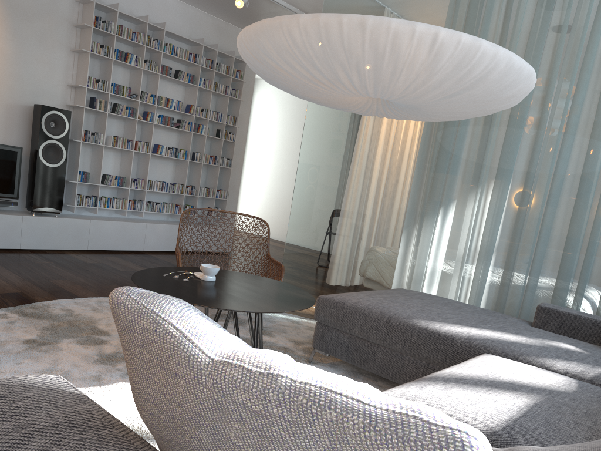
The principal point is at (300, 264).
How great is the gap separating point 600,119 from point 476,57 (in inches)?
58.1

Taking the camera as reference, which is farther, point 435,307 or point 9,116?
point 9,116

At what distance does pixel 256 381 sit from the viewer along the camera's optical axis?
1.55 feet

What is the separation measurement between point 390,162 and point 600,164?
141 cm

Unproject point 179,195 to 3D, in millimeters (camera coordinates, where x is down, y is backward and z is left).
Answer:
(-816, -6165, 1440)

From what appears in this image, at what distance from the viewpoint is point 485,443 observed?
355 millimetres

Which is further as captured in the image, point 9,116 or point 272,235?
point 272,235

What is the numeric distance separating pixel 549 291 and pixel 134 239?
411cm

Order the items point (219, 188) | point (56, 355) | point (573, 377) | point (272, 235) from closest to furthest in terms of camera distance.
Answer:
point (573, 377)
point (56, 355)
point (219, 188)
point (272, 235)

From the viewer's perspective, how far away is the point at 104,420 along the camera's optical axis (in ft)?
2.18

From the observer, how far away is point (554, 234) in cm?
319

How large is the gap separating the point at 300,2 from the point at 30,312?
3951 mm

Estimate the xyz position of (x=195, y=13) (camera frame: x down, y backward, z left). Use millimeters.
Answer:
(-2872, -5948, 1207)

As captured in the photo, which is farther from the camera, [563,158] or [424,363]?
[563,158]

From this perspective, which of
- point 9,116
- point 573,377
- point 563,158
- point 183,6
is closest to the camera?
point 573,377

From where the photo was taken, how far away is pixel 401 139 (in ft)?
12.7

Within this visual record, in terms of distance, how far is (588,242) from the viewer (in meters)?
3.07

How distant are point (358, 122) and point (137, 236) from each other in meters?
2.81

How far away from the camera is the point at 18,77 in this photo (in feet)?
15.5

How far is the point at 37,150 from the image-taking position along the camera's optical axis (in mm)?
4684

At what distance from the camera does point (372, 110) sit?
283 centimetres

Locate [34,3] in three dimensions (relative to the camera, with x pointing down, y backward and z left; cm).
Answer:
(-236, -470, 241)

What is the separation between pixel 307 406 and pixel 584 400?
1.62 metres
